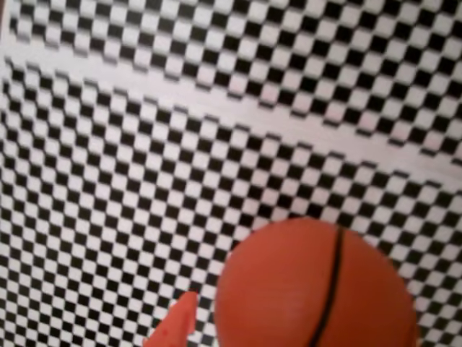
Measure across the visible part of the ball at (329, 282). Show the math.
Physical size: about 5.4 cm
Endpoints: (218, 282), (403, 282)
Size in the image = 403 - 218 = 185 px
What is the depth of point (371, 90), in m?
0.097
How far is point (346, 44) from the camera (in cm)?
9.4
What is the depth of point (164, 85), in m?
0.102
